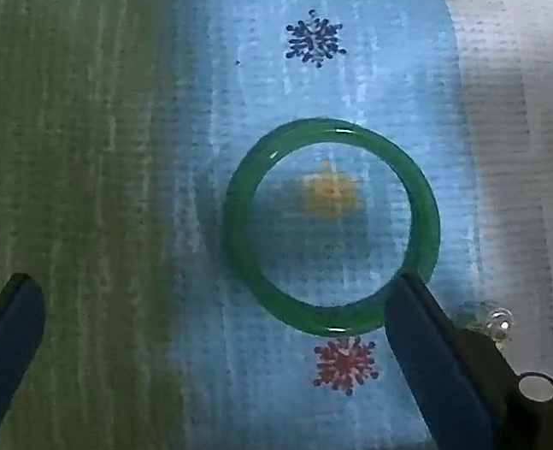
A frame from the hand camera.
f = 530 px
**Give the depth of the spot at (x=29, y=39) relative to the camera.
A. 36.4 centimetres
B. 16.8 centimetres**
B. 16.8 centimetres

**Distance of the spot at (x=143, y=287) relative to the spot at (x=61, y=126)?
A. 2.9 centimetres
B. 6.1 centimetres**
B. 6.1 centimetres

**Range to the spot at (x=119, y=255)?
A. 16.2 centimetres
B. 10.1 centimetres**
A. 16.2 centimetres

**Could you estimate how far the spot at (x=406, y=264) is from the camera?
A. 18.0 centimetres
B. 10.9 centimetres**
A. 18.0 centimetres

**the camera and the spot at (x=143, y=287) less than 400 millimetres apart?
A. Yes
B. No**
A. Yes

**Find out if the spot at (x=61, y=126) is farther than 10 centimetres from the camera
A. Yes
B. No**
A. Yes

